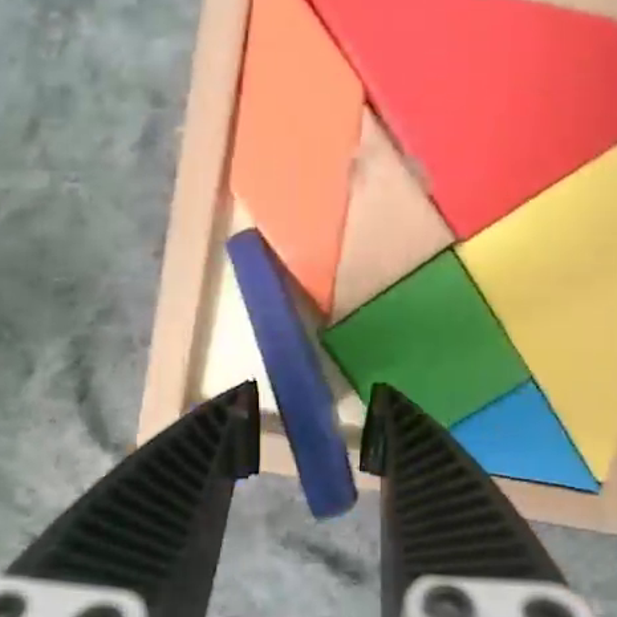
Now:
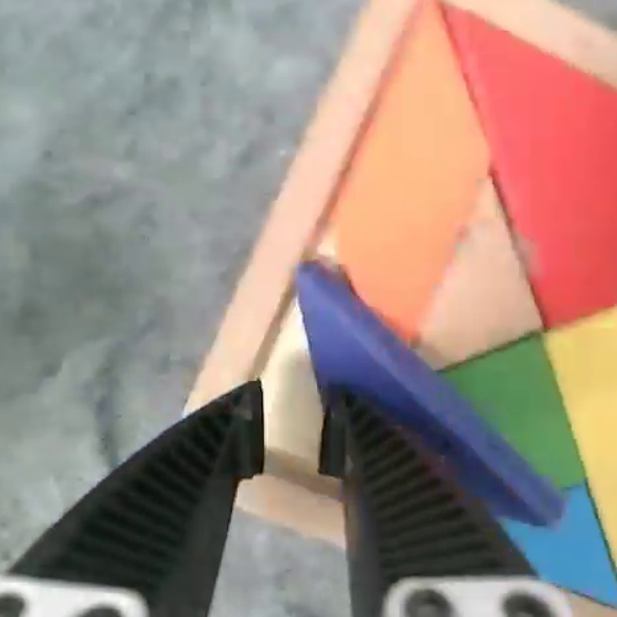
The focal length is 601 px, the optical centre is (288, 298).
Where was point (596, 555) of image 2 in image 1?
[558, 443]
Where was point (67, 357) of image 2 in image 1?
[37, 357]
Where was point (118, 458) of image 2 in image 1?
[107, 437]
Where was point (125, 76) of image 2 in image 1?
[19, 94]
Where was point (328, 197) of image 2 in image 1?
[225, 162]
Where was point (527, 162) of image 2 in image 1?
[404, 85]
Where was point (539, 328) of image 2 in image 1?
[450, 240]
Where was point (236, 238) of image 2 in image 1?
[156, 219]
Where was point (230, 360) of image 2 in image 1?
[174, 331]
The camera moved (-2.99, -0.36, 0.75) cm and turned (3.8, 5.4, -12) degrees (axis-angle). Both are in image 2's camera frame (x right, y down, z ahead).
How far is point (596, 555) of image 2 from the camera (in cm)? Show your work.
In image 1: (558, 443)
Lens distortion: small
Corrected for the turn = (558, 443) rotated by (-3.8, -5.4, 12) degrees = (459, 527)
Shift in x = 459 - 596 = -137 px
Pixels from centre = 459 - 288 = 171 px
Depth = (focal length * move right - pixels from centre * move ahead) / shift = (601 * (-2.99) - 171 * 0.75) / (-137) = (-1796.99 - 128.25) / (-137) = -1925.24 / (-137) = 14.1 cm
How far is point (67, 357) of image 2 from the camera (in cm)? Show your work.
In image 1: (37, 357)
Lens distortion: small
Corrected for the turn = (37, 357) rotated by (-3.8, -5.4, 12) degrees = (-45, 338)
Shift in x = -45 - 67 = -112 px
Pixels from centre = -45 - 288 = -333 px
Depth = (focal length * move right - pixels from centre * move ahead) / shift = (601 * (-2.99) - (-333) * 0.75) / (-112) = (-1796.99 - (-249.75)) / (-112) = -1547.24 / (-112) = 13.8 cm
